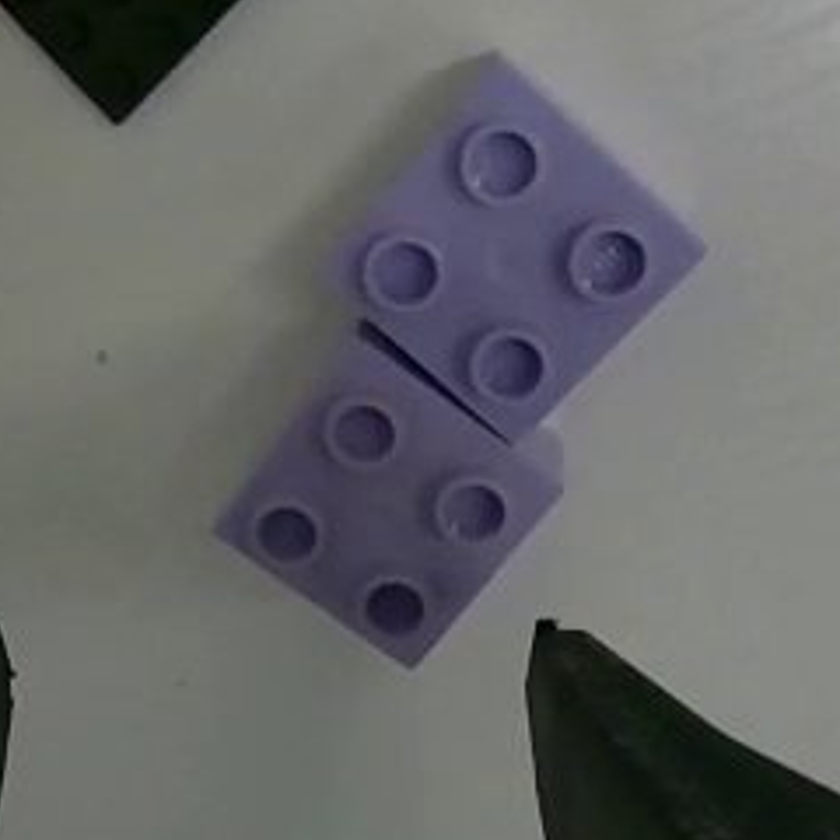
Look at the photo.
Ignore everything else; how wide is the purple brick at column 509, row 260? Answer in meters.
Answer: About 0.031m
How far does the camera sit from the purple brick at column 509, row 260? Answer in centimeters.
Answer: About 15.3cm
